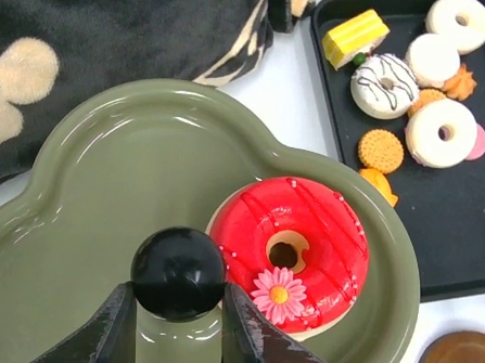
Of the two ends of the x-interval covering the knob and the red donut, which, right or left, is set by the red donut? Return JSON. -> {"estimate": "right"}
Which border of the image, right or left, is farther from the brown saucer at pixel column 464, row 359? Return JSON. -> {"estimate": "left"}
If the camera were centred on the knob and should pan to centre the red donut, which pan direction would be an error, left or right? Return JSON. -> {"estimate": "left"}
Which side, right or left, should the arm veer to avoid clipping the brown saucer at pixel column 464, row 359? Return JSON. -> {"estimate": "left"}
